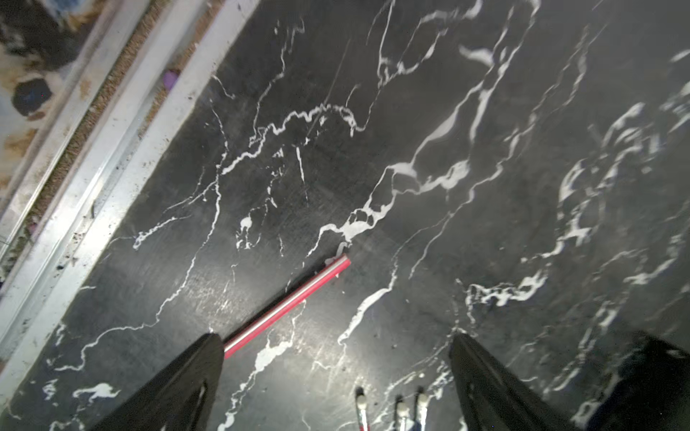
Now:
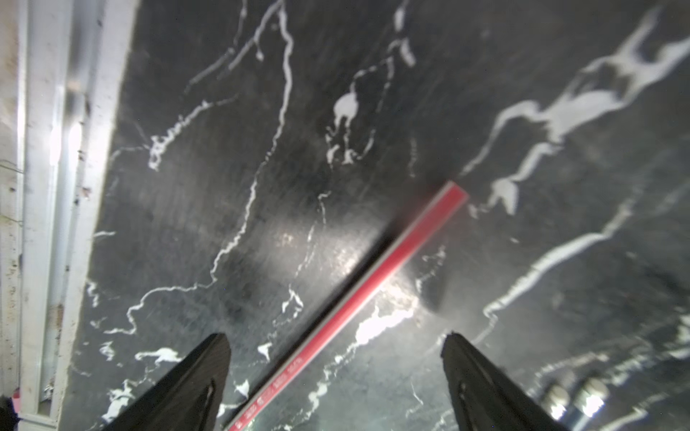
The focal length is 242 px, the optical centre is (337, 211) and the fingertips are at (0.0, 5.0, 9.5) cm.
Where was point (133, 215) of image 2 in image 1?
[113, 275]
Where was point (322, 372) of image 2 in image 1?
[230, 400]
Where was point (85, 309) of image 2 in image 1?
[47, 347]
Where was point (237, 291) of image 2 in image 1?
[172, 329]
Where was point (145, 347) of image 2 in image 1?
[85, 384]
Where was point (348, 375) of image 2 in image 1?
[250, 402]
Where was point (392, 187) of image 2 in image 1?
[272, 262]
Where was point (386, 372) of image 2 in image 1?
[279, 398]
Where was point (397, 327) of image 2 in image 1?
[283, 355]
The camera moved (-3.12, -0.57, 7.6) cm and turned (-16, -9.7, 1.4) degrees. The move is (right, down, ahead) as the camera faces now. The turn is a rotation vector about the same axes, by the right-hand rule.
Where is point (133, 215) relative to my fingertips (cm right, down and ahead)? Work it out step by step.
Match in image 1: (113, 275)
Lens distortion: small
With the camera's turn undone = (113, 275) rotated by (16, 9.7, -1.4) degrees = (185, 207)
Disparity in x = 185 - 133 = 52 px
Pixels from centre = 185 - 337 = -152 px
Depth = (focal length * move right - pixels from centre * move ahead) / disparity = (242 * (-3.12) - (-152) * 7.6) / 52 = (-755.04 - (-1155.2)) / 52 = 400.16 / 52 = 7.7 cm
Right of the camera = (x - centre x) * depth / focal length = (133 - 337) * 7.7 / 242 = -6.5 cm
Down from the camera = (y - centre y) * depth / focal length = (215 - 211) * 7.7 / 242 = 0.1 cm
From the fingertips = (right, down, depth) - fingertips = (-6.5, 0.1, 7.7) - (0.0, 5.0, 9.5) = (-6.5, -4.9, -1.8) cm
Between the fingers? no
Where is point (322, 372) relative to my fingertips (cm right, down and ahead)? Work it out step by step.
Match in image 1: (230, 400)
Lens distortion: small
With the camera's turn undone = (230, 400) rotated by (16, 9.7, -1.4) degrees = (291, 304)
Disparity in y = 304 - 372 = -68 px
Pixels from centre = 304 - 211 = 93 px
Depth = (focal length * move down - pixels from centre * move ahead) / disparity = (242 * (-0.57) - 93 * 7.6) / (-68) = (-137.94 - 706.8) / (-68) = -844.74 / (-68) = 12.4 cm
Right of the camera: about -0.8 cm
Down from the camera: about 7.8 cm
From the fingertips = (right, down, depth) - fingertips = (-0.8, 7.8, 12.4) - (0.0, 5.0, 9.5) = (-0.8, 2.8, 2.9) cm
Between the fingers? no
